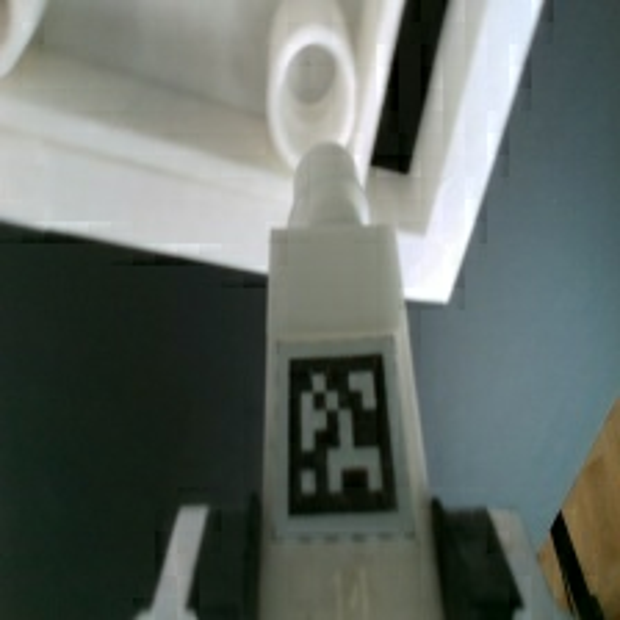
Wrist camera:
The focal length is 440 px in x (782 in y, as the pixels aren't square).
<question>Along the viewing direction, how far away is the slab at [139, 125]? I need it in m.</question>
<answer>Estimated at 0.16 meters.</answer>
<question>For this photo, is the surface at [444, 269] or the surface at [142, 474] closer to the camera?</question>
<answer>Going with the surface at [444, 269].</answer>
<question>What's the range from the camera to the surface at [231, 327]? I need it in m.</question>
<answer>About 0.23 meters.</answer>
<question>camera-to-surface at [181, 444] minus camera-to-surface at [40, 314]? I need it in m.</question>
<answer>The gap is 0.04 meters.</answer>
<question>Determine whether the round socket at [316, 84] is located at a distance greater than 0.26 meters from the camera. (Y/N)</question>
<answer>N</answer>
